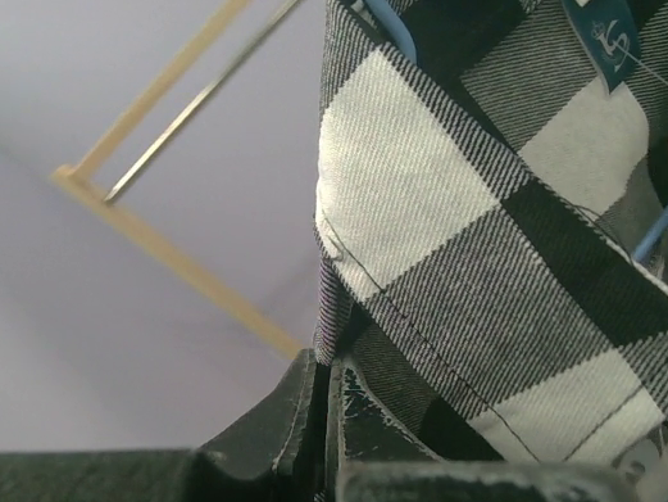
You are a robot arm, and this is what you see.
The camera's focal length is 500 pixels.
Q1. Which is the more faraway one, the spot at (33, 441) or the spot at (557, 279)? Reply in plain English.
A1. Between the spot at (33, 441) and the spot at (557, 279), the object deeper in the scene is the spot at (33, 441).

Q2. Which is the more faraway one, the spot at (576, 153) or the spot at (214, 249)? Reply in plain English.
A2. Between the spot at (576, 153) and the spot at (214, 249), the object deeper in the scene is the spot at (214, 249).

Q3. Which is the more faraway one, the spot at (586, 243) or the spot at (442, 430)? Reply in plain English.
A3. Between the spot at (586, 243) and the spot at (442, 430), the object deeper in the scene is the spot at (442, 430).

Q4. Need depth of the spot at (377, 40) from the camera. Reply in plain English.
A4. The estimated depth of the spot at (377, 40) from the camera is 10.3cm.

